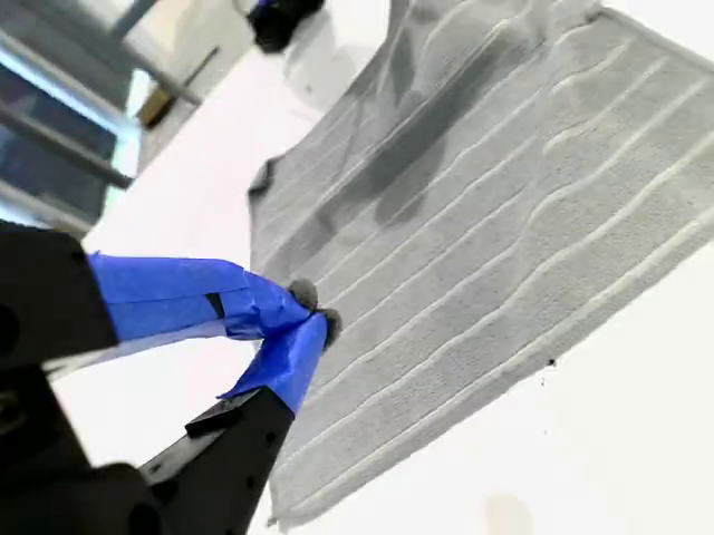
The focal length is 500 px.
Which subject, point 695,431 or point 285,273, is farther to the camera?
point 285,273

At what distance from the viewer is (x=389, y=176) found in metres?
0.288

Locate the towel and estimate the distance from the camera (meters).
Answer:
(502, 200), 0.231 meters

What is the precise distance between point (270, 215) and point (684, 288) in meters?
0.259

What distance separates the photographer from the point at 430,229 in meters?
0.250

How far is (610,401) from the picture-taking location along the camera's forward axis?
0.168 m

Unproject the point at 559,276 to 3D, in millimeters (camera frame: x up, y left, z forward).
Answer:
(-4, -77, 196)

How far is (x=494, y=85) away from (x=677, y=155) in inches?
4.21

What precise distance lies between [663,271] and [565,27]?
5.75 inches

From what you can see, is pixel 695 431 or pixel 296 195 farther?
pixel 296 195

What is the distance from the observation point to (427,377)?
215mm

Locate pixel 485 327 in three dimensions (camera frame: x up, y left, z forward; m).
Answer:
(-0.025, -0.051, 0.207)

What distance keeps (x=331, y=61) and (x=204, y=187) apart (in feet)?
0.505

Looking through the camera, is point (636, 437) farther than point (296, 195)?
No

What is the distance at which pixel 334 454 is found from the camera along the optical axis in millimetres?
230

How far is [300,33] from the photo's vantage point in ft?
1.532

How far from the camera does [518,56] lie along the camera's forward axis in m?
0.267

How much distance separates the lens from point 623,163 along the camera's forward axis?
0.667 feet
